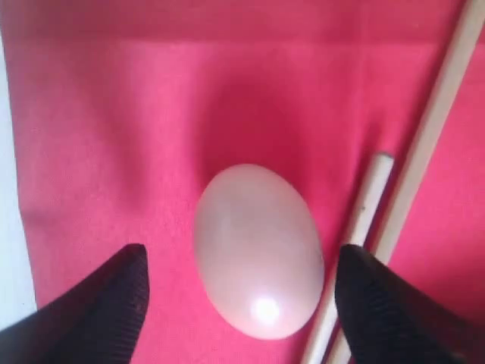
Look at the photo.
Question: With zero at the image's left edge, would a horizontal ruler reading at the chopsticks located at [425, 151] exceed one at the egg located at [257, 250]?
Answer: yes

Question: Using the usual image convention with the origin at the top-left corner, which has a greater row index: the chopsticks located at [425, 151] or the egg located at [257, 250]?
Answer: the egg

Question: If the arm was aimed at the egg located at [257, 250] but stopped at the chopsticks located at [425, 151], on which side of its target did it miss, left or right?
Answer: right

